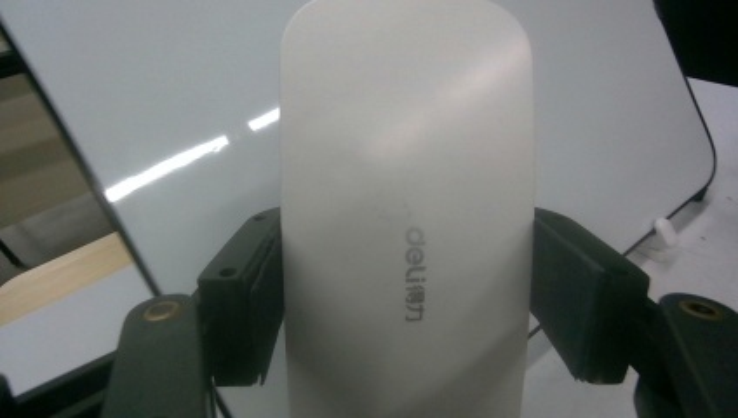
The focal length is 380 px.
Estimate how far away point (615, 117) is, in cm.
26.5
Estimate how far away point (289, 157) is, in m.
0.09
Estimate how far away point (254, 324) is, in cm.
7.1
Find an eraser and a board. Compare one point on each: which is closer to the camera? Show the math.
Eraser: pixel (406, 216), depth ≈ 8.7 cm
Board: pixel (157, 86), depth ≈ 16.8 cm
Comparison: 8.7 < 16.8
Closer to the camera: eraser
